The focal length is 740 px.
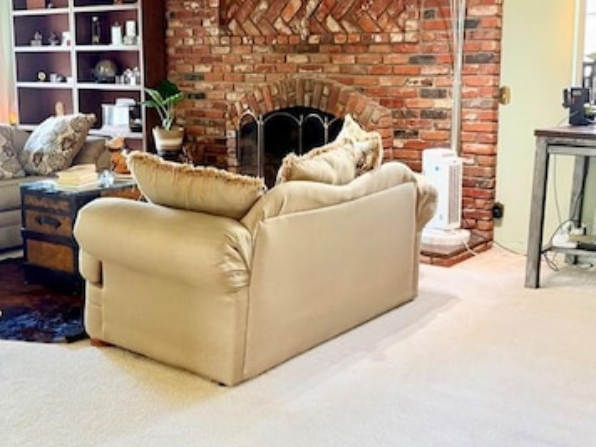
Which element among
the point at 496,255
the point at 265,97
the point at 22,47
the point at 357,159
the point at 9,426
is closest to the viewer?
the point at 9,426

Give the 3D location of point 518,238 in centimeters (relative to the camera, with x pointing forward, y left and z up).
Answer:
(478, -143, -10)

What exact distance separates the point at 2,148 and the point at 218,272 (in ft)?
9.99

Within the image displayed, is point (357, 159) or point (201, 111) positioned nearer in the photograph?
point (357, 159)

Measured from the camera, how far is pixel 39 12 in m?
6.84

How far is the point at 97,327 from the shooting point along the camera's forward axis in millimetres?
3141

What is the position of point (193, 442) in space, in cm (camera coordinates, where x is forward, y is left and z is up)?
(236, 33, -68)

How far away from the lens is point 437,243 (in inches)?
178

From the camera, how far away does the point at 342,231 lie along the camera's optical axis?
306 cm

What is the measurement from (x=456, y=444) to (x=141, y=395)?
1111 millimetres

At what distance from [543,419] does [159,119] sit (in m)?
4.54

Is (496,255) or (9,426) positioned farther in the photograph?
(496,255)

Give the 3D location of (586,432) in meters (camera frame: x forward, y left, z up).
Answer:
(2.41, -0.94, -0.68)

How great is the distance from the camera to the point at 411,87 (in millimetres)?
4981

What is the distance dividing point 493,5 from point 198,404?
3182mm

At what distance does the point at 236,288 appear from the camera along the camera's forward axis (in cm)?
262

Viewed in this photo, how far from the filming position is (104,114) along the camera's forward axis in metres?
6.69

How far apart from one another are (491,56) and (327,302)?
2.33 meters

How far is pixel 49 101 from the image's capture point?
7332mm

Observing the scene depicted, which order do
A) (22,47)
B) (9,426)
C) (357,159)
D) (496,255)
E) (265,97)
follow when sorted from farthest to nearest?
(22,47)
(265,97)
(496,255)
(357,159)
(9,426)

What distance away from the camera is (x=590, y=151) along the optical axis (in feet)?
12.2

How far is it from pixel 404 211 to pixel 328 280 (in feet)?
2.04

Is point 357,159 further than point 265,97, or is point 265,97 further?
point 265,97
